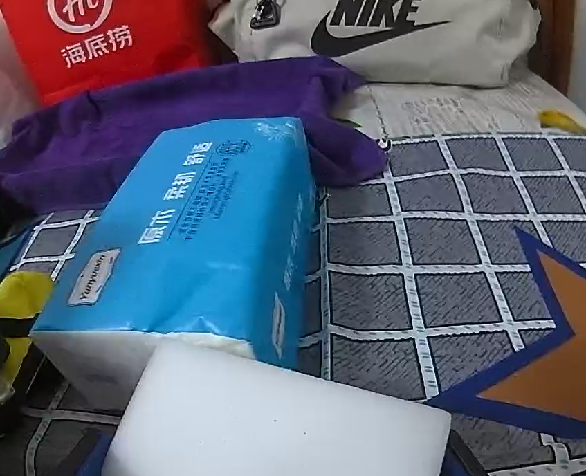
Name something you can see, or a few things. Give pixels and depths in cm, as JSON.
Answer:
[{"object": "tissue pack", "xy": [195, 256], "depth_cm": 14.4}, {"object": "sponge", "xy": [275, 470], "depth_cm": 8.4}, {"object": "bed", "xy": [575, 207], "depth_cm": 22.7}]

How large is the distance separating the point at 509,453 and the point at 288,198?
0.442 ft

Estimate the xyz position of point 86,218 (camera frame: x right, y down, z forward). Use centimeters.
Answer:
(-15.2, -2.0, 29.2)

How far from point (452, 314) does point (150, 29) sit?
1.423 feet

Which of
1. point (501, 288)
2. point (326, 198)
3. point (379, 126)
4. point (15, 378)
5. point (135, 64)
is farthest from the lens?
point (135, 64)

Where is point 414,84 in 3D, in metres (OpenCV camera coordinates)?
(0.127, -0.165, 0.418)

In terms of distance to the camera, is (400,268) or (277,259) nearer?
(277,259)

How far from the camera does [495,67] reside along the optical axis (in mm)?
397

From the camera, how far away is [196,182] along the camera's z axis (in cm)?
18.2

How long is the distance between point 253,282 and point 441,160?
18.5 centimetres

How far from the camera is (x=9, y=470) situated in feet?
0.454

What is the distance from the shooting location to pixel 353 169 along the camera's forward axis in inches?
10.58

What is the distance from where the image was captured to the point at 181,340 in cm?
12.3

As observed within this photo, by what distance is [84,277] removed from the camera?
0.146m

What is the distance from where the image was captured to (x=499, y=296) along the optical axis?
18.6 cm

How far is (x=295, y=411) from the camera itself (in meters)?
0.093

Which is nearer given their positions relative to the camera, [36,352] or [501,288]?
[36,352]

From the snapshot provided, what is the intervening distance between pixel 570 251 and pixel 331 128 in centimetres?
16.4
